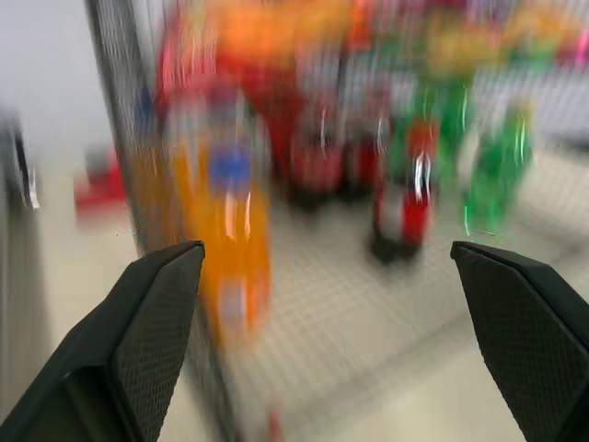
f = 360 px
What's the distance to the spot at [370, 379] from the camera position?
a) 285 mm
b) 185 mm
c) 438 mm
a
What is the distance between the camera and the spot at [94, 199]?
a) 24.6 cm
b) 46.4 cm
b
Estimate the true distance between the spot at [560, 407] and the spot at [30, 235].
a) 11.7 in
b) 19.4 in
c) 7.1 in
b
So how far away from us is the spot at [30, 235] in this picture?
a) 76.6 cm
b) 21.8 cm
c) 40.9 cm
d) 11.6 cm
c
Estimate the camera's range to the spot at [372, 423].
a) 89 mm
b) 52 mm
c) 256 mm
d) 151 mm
c
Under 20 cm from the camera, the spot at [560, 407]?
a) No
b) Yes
b
